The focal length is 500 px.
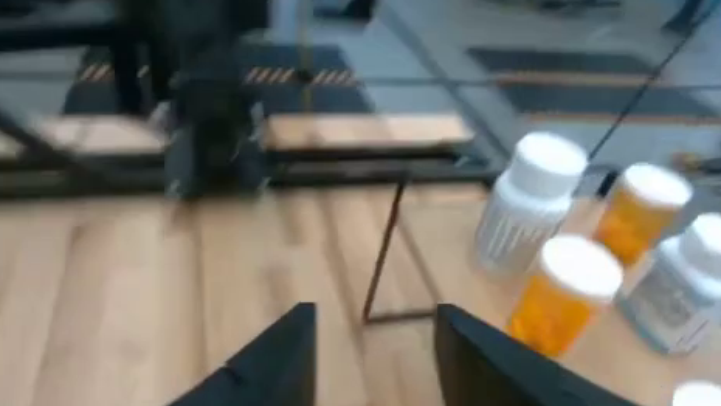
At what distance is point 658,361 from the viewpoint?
325 mm

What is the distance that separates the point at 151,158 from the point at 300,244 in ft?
0.73

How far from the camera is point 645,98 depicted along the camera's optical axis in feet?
10.71

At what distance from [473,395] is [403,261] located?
1.625 feet

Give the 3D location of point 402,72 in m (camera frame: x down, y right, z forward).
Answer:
(-0.764, 0.239, 3.017)

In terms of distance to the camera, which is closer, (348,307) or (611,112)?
(348,307)

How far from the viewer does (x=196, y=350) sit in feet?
1.44

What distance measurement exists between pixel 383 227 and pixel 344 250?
68mm

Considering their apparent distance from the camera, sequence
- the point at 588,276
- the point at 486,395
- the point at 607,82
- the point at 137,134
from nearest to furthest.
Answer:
the point at 486,395
the point at 588,276
the point at 137,134
the point at 607,82

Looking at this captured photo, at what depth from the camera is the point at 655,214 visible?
1.199 ft

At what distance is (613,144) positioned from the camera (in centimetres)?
271.6

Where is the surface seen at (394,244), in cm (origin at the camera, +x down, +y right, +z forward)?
(4.9, 3.9, 59.9)

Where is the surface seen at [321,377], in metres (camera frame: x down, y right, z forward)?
(0.156, -0.035, 0.440)

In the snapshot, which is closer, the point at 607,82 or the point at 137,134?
the point at 137,134

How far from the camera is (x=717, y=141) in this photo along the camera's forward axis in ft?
9.50

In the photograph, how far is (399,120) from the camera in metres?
0.83

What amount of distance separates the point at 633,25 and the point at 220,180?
4812 millimetres

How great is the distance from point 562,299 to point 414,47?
128.51 inches

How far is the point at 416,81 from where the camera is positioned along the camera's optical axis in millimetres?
2949

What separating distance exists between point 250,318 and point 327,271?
10.4 centimetres

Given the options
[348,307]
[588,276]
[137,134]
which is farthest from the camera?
[137,134]

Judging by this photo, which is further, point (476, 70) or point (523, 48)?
point (523, 48)

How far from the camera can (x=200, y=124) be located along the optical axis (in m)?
0.56
